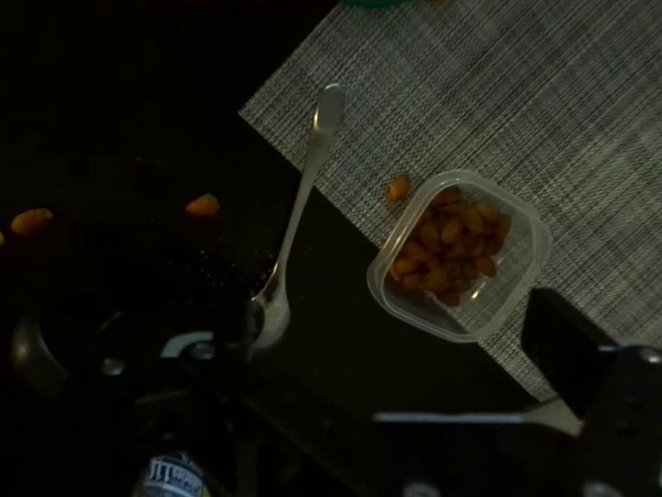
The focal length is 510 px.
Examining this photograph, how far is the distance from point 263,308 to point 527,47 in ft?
0.68

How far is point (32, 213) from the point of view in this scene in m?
0.26

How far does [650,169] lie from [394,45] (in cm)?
18.1

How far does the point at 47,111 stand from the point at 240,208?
0.11 m

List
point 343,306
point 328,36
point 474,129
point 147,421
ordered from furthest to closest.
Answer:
point 343,306, point 474,129, point 328,36, point 147,421

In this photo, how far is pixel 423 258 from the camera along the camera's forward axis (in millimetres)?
302

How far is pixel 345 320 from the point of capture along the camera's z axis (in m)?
0.33

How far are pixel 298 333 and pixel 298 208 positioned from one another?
8.5 centimetres

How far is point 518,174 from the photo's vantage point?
1.023 feet

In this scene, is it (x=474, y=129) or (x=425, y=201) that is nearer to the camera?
(x=425, y=201)

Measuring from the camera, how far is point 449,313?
0.31 metres

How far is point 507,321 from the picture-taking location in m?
0.35

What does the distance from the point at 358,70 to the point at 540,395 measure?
263 mm

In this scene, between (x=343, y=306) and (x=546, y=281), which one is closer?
(x=343, y=306)

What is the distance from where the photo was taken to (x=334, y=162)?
28.6 centimetres

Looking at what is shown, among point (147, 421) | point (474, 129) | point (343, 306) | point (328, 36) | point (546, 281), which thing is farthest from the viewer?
point (546, 281)

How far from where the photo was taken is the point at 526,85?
0.960 feet

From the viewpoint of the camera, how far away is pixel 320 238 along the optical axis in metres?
0.30

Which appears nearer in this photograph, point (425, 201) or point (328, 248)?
point (425, 201)

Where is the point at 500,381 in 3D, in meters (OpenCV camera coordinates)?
(0.119, 0.094, 0.367)

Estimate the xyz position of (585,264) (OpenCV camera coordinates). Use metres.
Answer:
(0.164, 0.010, 0.343)

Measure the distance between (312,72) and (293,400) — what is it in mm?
212

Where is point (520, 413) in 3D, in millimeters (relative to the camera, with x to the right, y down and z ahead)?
(138, 121, 383)
